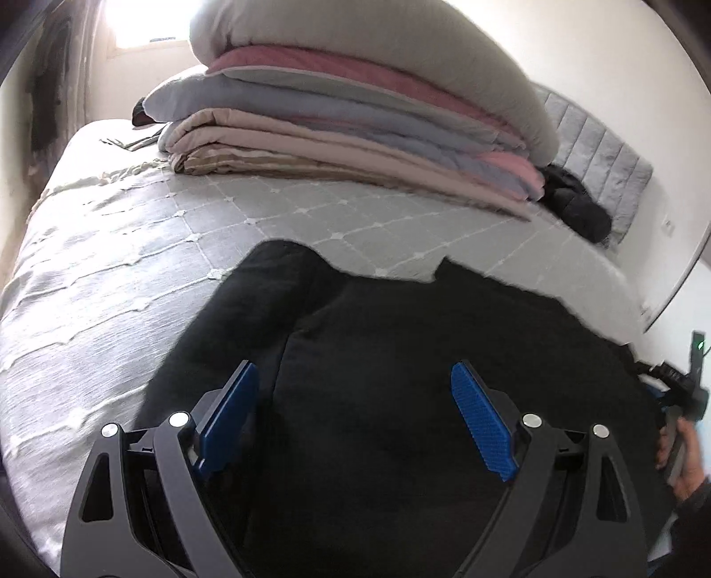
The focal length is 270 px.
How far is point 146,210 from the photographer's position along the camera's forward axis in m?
0.269

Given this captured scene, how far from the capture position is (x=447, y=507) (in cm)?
11.1

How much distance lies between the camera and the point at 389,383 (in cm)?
16.7

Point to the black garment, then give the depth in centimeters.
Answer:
(400, 378), 17.3 centimeters

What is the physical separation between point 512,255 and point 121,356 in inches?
21.77

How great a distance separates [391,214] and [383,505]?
0.385 meters

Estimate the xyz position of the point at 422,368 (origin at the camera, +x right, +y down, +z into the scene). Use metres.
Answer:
(0.048, 0.052, 0.183)

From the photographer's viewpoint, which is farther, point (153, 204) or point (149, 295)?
point (153, 204)

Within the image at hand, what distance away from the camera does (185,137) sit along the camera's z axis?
0.330 meters

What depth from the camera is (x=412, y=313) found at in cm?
22.4

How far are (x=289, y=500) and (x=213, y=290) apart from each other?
0.566 feet

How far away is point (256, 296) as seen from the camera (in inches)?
7.33

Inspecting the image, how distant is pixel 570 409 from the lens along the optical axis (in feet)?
0.605

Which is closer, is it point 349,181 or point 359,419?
point 359,419

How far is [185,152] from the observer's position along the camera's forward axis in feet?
1.137

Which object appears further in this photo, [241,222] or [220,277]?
[241,222]

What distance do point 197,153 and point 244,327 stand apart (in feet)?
1.165

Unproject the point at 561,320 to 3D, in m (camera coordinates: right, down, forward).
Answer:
(0.283, 0.037, 0.295)

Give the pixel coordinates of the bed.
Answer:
[111, 275]
